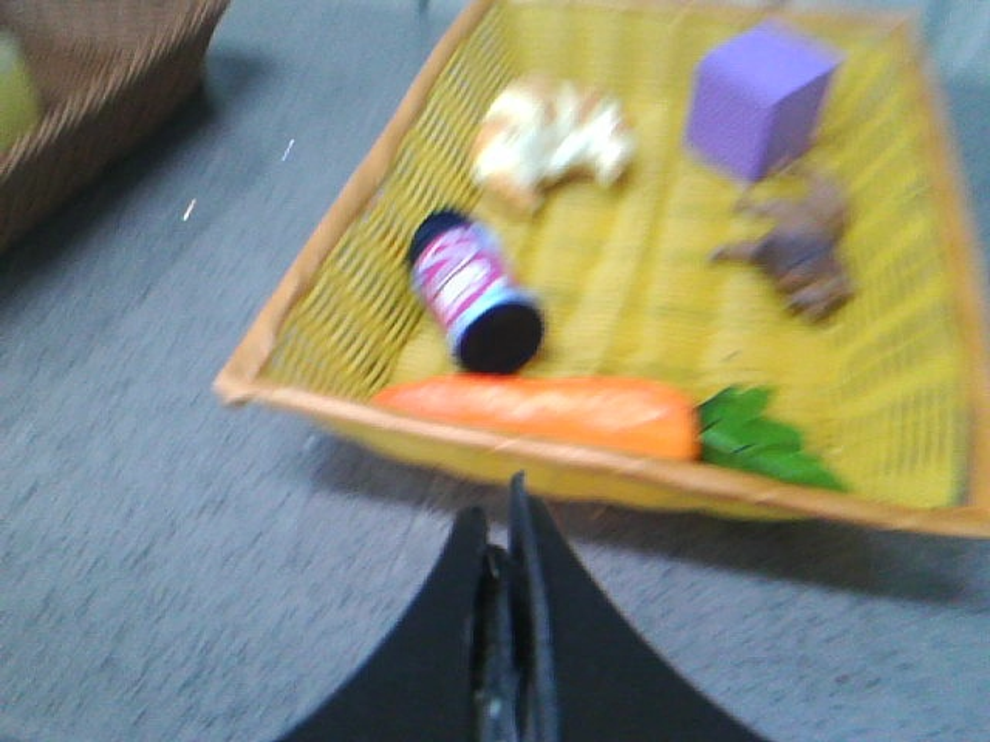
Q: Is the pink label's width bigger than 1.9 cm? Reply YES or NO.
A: YES.
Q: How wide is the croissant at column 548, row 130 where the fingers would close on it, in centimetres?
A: 8.9 cm.
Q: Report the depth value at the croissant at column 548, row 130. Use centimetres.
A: 46.1 cm.
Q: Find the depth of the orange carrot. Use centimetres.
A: 30.7 cm.
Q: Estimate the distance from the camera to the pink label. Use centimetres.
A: 36.1 cm.
